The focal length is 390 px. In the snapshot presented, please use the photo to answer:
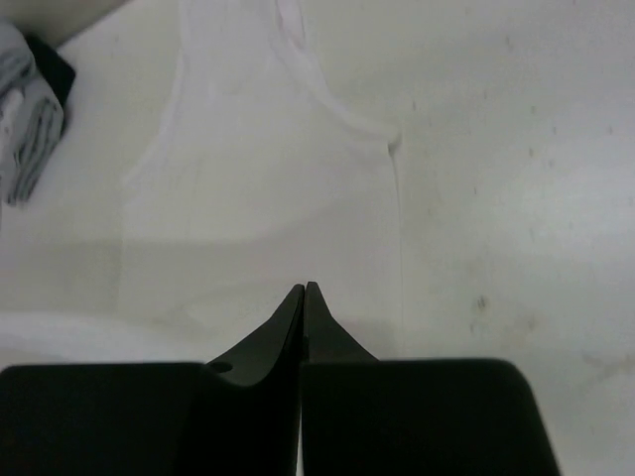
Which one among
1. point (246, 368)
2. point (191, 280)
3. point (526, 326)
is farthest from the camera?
point (191, 280)

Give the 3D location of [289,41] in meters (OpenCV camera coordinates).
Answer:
(-0.029, -0.193, 0.374)

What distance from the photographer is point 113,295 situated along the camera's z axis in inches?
18.41

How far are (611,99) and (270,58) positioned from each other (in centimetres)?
28.7

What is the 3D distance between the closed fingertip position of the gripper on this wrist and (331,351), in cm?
6.6

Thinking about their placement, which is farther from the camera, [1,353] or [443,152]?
[1,353]

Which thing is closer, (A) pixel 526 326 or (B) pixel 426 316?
(A) pixel 526 326

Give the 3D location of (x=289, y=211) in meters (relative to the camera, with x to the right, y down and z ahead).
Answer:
(-0.027, -0.027, 0.354)

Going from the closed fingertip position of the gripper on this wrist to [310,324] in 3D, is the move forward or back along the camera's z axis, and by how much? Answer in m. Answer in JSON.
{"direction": "back", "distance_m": 0.047}

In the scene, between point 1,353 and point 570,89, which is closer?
point 570,89

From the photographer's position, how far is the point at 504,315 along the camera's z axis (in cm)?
26.1

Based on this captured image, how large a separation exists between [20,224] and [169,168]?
34.1cm

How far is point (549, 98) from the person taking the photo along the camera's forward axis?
261 mm

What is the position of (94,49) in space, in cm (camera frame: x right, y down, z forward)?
(-31.8, -27.3, 54.6)

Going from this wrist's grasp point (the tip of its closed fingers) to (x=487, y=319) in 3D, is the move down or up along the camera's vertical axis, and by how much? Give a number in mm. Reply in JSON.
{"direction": "down", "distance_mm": 34}

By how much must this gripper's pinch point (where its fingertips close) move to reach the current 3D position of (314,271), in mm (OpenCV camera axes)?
(1, 6, 186)

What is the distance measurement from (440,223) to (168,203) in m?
0.298

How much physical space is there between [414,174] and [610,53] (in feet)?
0.468

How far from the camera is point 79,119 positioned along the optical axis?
545 millimetres

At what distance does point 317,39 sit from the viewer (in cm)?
35.8

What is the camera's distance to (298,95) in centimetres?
36.2

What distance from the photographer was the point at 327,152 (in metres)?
0.340

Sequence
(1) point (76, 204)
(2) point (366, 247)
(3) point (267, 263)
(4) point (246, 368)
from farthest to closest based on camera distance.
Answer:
(1) point (76, 204) → (3) point (267, 263) → (2) point (366, 247) → (4) point (246, 368)

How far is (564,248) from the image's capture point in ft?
0.813

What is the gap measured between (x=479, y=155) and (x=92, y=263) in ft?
1.536

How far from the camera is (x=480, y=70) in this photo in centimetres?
28.4

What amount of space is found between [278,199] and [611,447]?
29.6cm
